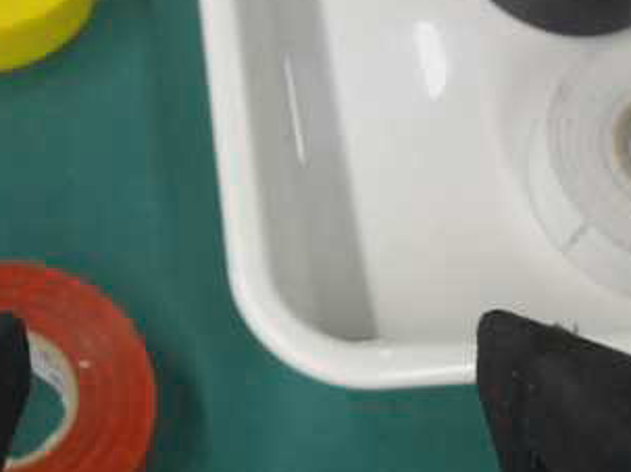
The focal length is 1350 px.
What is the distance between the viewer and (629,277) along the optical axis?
0.37m

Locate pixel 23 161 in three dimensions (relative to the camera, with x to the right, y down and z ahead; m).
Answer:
(-0.081, -0.021, 0.376)

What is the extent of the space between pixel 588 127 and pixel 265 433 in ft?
0.41

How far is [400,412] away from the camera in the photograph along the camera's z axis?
353mm

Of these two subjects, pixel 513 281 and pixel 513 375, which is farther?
pixel 513 281

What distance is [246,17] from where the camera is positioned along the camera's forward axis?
368mm

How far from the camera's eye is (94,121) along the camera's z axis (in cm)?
38.5

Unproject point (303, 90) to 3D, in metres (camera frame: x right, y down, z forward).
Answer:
(-0.004, -0.042, 0.396)

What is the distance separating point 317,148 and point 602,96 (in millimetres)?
81

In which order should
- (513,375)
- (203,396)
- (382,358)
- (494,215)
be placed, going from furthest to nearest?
(494,215) > (203,396) > (382,358) > (513,375)

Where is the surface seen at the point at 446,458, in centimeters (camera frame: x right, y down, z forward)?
(3.4, 5.7, 34.8)

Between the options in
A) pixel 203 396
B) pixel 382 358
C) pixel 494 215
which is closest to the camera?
pixel 382 358

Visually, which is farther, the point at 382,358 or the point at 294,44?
the point at 294,44

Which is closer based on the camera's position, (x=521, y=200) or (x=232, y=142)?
(x=232, y=142)

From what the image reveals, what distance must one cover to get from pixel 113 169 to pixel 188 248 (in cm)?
3.2

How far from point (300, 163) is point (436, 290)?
0.05 meters

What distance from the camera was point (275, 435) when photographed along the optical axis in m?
0.34

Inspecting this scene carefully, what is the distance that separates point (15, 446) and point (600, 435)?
24.5 centimetres

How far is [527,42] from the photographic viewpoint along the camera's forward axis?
41.6 cm

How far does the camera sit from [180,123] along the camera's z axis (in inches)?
15.28

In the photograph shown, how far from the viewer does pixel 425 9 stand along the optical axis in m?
0.42

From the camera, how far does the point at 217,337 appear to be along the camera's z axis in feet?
1.17

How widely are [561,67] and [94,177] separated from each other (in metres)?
0.14
